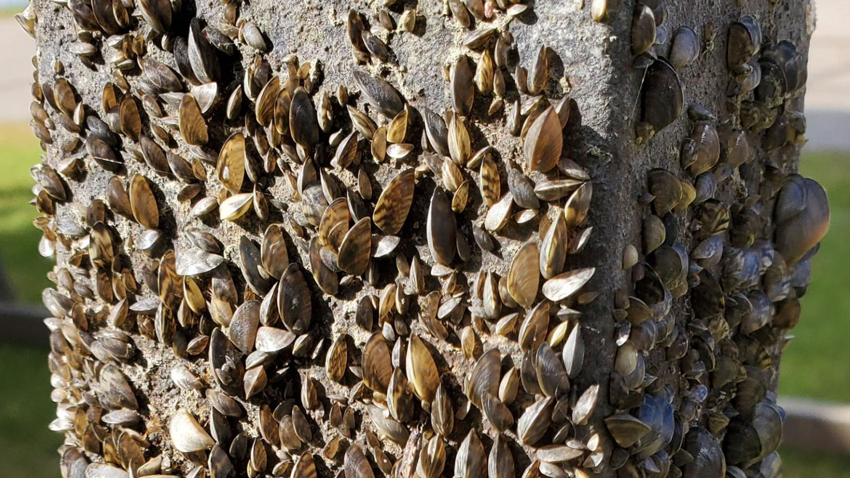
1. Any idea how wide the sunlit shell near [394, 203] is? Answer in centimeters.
1.0 centimeters
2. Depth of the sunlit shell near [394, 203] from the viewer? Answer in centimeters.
37.9 centimeters
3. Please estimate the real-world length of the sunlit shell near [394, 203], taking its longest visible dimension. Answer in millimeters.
21 millimeters
